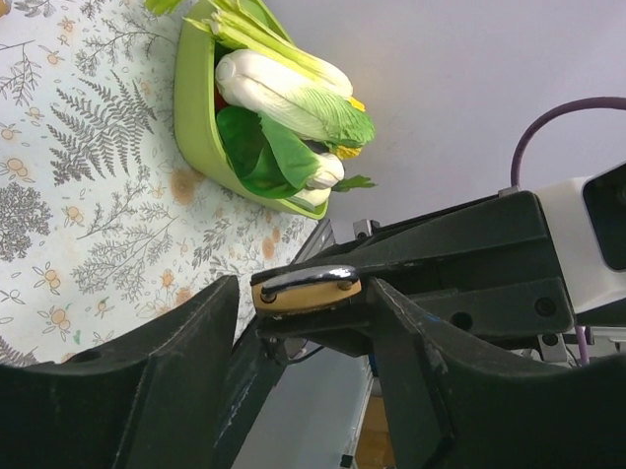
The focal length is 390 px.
Please tell me the depth of pixel [461, 32] as seen from the camera. (in millimetres)
about 665mm
How far is pixel [351, 283] from me, looking through this camera in millimetres?
about 149mm
Find the distance between pixel [270, 425] and the camera. (in millimetres)
about 632mm
Looking at this photo, what's the depth of pixel [411, 19] in millimetres?
about 679mm
distance camera pixel [110, 78]
(in millimetres)
about 400mm
